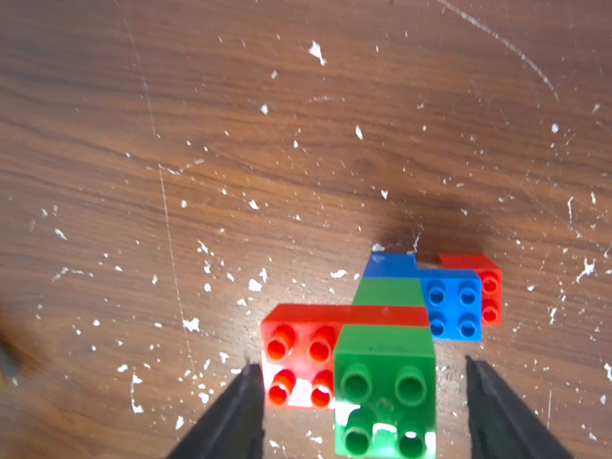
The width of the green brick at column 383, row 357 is 3 cm.
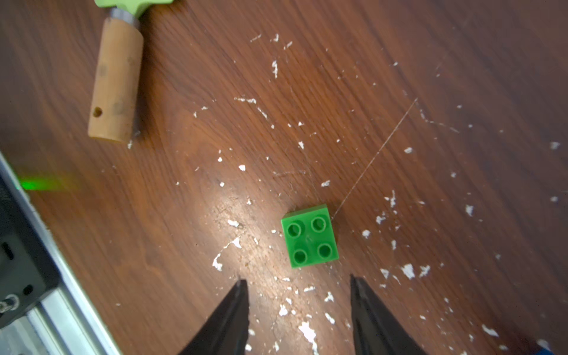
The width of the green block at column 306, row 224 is 3 cm.
